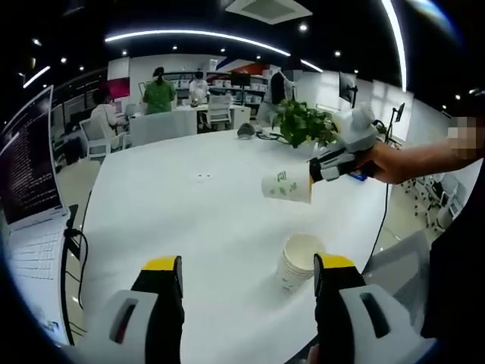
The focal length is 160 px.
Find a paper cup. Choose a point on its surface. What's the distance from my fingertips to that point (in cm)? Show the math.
Where the fingertips would meet: pixel (243, 244), depth ~ 12.4 cm
Paper cup: pixel (290, 183), depth ~ 26.0 cm
Ahead = object depth - fingertip depth = 26.0 - 12.4 = 13.6 cm
Right of the fingertips ~ 7.6 cm
Down from the fingertips ~ -4.8 cm
Distance = sqrt(ahead**2 + right**2 + down**2) = sqrt(13.6**2 + 7.6**2 + (-4.8)**2) = 16.3 cm
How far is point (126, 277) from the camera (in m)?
0.230
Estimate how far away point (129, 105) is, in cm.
300.5
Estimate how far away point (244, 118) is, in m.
3.165
